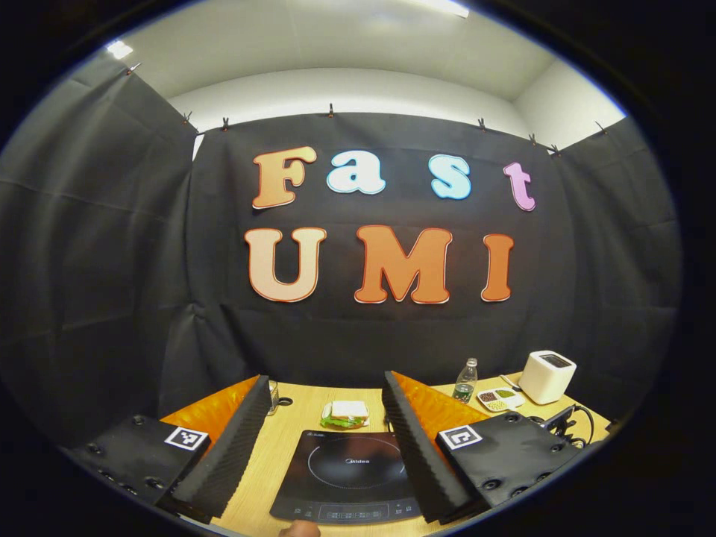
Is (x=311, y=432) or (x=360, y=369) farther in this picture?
(x=360, y=369)

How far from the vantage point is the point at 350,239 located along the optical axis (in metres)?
0.872

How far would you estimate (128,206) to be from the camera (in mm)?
465

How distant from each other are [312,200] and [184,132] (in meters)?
0.747

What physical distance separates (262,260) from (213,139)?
74.7 centimetres

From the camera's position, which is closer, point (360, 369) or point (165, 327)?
point (165, 327)

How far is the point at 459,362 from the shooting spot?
2.712 feet

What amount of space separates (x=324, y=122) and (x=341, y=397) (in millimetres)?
1275

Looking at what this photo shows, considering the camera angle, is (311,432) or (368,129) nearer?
(311,432)

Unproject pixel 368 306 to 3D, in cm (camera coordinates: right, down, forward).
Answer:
(3.9, 16.0, 86.6)

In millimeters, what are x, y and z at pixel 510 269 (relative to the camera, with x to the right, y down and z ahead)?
(637, 5, 845)

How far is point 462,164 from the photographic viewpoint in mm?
880

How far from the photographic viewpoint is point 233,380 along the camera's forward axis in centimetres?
84.1

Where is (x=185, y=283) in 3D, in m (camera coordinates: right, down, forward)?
(-0.653, 0.064, 0.736)

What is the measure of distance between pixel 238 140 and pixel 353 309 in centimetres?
101.3

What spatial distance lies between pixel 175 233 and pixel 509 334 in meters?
1.415

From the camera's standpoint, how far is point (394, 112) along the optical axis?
0.949 meters

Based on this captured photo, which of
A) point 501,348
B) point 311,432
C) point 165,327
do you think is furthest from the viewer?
point 501,348

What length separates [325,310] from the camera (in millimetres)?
872

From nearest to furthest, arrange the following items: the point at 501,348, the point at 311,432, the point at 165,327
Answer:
the point at 311,432 < the point at 165,327 < the point at 501,348

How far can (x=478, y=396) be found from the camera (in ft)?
2.123

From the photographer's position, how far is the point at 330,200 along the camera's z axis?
34.50 inches

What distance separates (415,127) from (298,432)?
1.335 m
